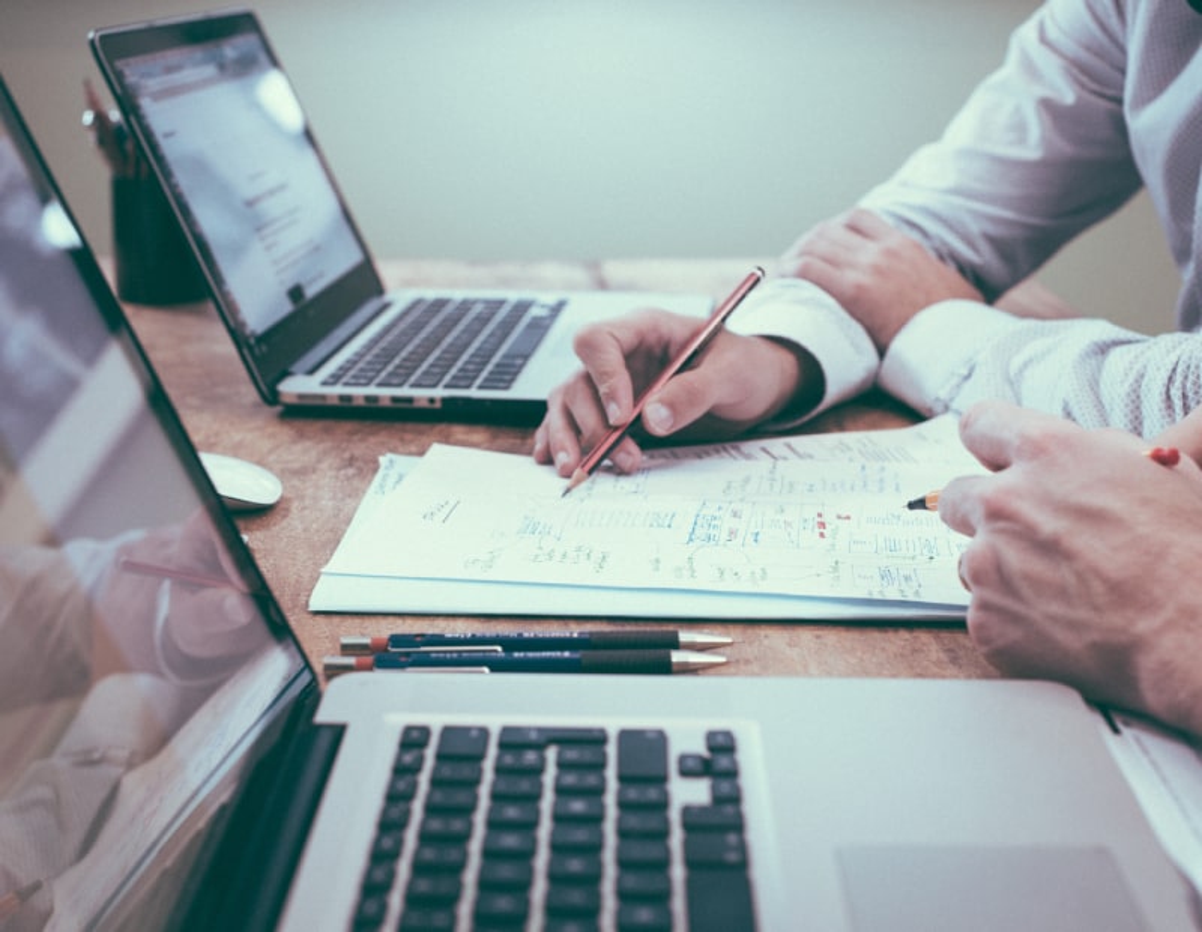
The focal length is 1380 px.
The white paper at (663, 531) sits 53.6 cm from the camera.
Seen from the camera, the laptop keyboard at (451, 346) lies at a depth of 71.2 cm.
